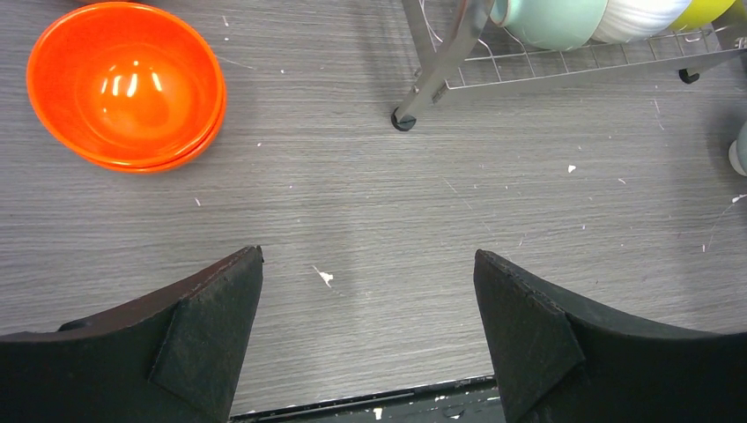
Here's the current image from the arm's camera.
Q: gap between jaw tips and the orange bowl near [125, 83]?
A: 23.5 cm
